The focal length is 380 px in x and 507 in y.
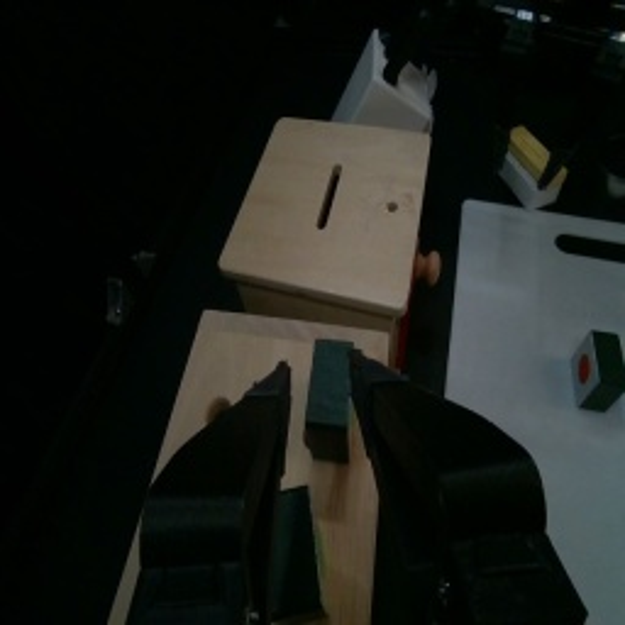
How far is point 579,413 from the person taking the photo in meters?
0.316

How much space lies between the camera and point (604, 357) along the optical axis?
298 millimetres

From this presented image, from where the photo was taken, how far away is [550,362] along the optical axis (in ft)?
1.109

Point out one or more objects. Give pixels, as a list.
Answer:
- wooden box [330,220]
- small dark block [325,401]

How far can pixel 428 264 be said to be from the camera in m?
0.346

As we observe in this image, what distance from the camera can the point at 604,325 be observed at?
1.138ft
